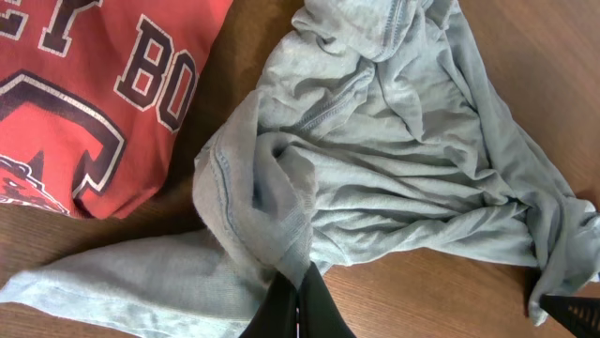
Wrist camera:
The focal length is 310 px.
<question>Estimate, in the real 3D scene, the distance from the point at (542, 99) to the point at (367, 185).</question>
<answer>28.5 cm</answer>
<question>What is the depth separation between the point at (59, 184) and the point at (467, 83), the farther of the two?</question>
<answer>14.6 cm</answer>
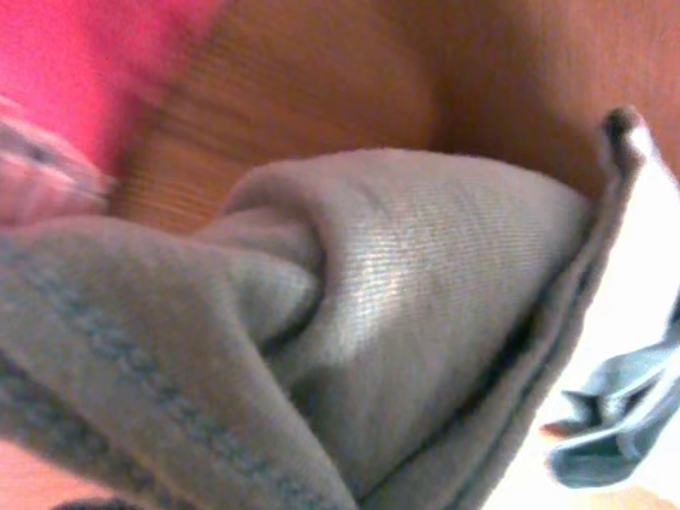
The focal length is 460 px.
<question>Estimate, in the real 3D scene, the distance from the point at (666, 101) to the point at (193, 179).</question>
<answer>18.6 cm</answer>
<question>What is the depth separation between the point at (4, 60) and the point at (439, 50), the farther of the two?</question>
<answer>5.4 cm</answer>
